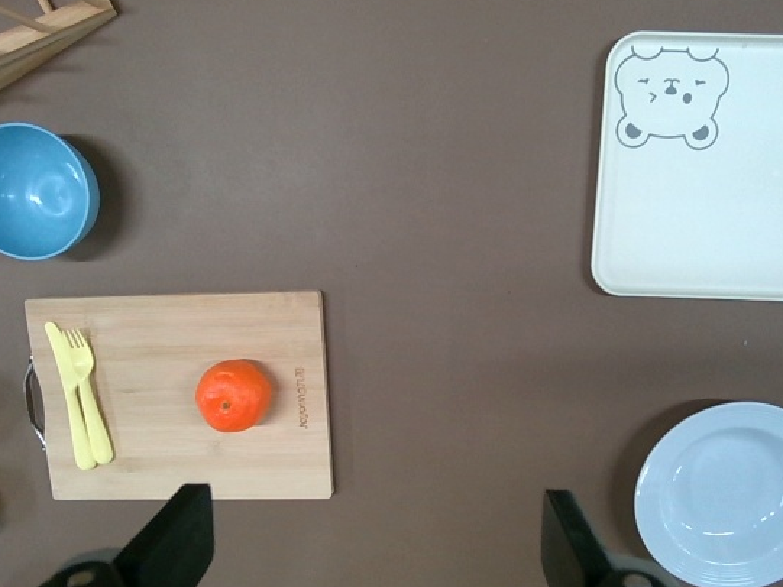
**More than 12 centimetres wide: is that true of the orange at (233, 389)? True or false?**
False.

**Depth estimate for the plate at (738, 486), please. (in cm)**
63.0 centimetres.

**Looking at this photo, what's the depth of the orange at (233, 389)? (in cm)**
56.8 centimetres.

